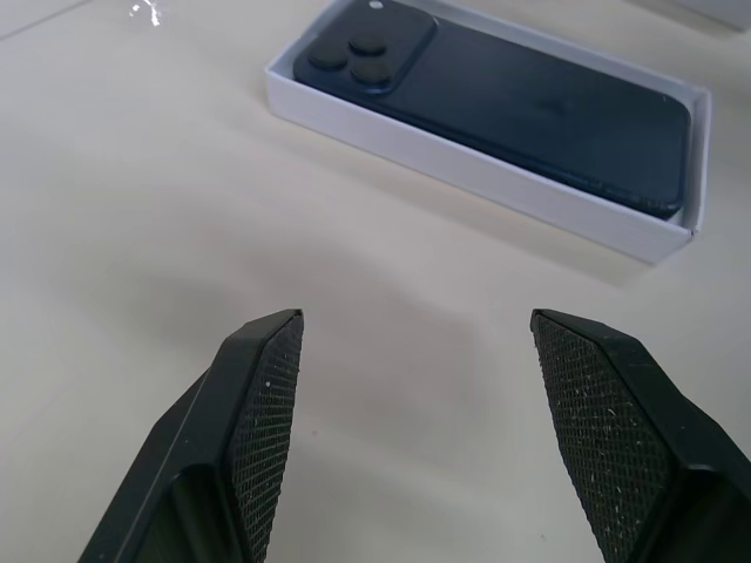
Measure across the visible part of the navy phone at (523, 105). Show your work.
Physical size: about 15.2 cm
Endpoints: (321, 34), (686, 164)
Apparent size = sqrt((686 - 321)^2 + (164 - 34)^2) = 387 px
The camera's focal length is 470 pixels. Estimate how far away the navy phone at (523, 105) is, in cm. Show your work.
Depth = focal length * physical size / apparent size = 470 * 15.2 / 387 = 18.5 cm
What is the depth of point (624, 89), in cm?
19.5
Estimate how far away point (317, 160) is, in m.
0.182
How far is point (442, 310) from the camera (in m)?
0.151
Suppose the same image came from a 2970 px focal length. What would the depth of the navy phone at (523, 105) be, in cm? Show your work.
Depth = focal length * physical size / apparent size = 2970 * 15.2 / 387 = 116.7 cm
